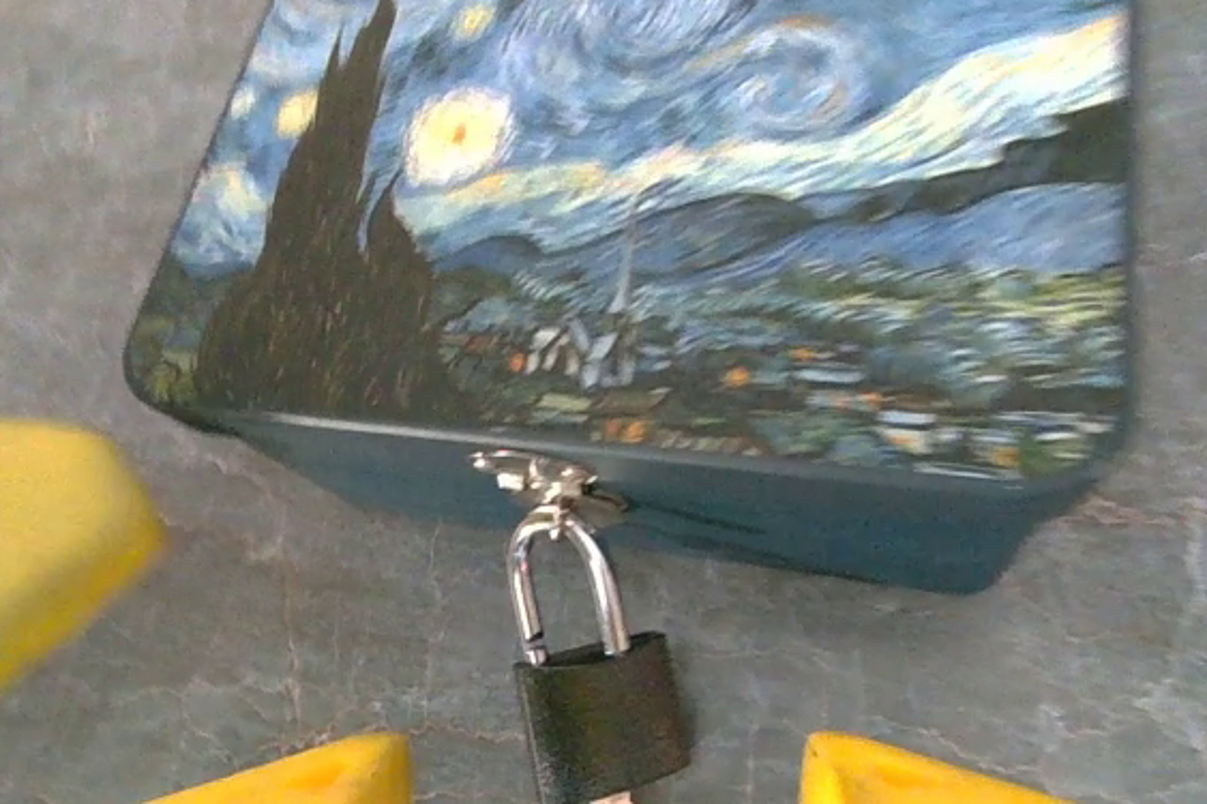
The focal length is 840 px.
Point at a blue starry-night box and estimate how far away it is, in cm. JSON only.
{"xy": [661, 232], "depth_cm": 13.8}
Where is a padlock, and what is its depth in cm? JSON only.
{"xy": [601, 715], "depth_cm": 16.4}
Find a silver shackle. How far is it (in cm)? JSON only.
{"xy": [564, 573], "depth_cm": 20.1}
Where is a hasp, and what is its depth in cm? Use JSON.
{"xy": [543, 477], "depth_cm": 14.3}
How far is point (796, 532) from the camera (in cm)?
15.2
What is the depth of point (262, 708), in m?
0.210
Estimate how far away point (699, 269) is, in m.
0.133
